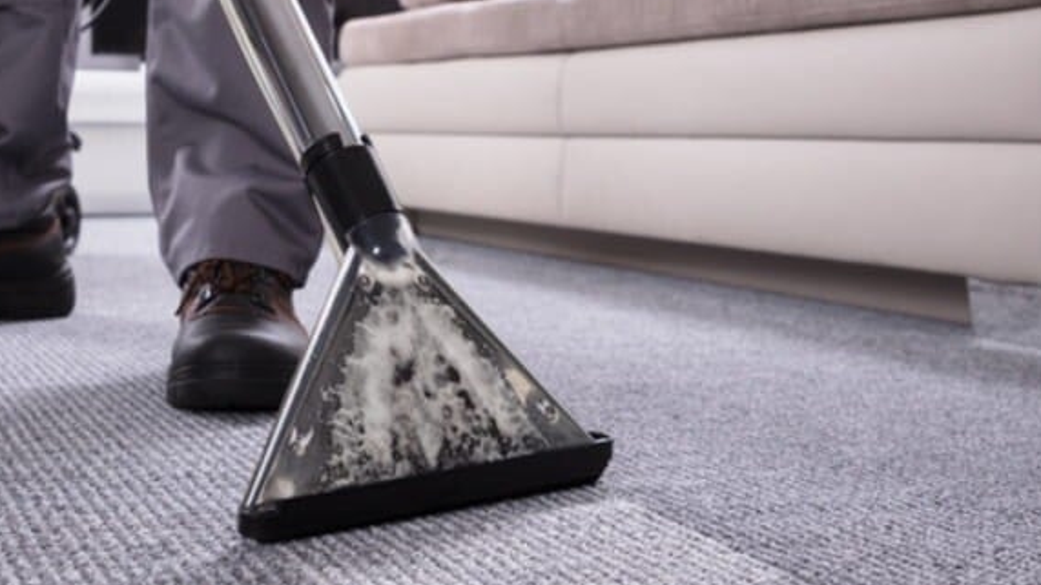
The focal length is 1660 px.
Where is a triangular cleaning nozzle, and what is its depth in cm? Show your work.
Location: (409, 409)
Opposite edges: (268, 438), (536, 381)
Size in pixels = √((536 − 268)² + (438 − 381)²) = 274 px
Actual size ≈ 17.6 cm
Distance from the camera = focal length × actual size / size in pixels = 1660 × 17.6 / 274 = 106.6 cm
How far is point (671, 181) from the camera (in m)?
2.29
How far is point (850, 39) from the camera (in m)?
1.99
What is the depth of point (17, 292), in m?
1.80
